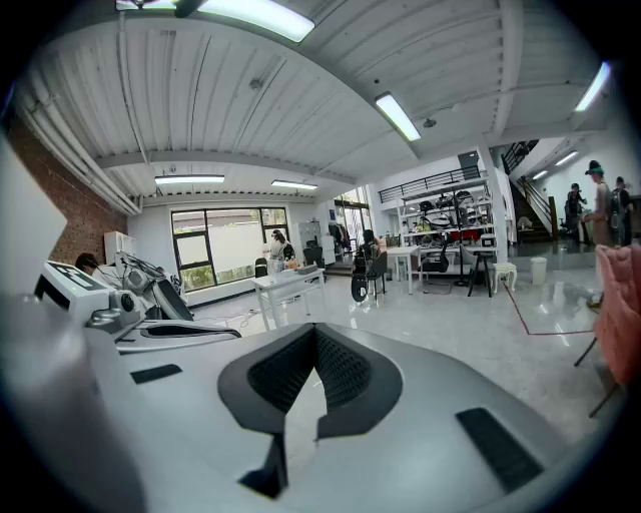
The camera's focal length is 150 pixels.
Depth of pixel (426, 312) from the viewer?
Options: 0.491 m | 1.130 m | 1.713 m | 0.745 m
1.713 m
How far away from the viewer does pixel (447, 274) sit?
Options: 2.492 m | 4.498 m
2.492 m
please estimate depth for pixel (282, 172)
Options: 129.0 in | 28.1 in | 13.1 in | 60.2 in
129.0 in
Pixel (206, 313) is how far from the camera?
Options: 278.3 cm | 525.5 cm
278.3 cm
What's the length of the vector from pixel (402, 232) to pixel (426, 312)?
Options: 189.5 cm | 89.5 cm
189.5 cm
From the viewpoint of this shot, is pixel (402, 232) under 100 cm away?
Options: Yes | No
No
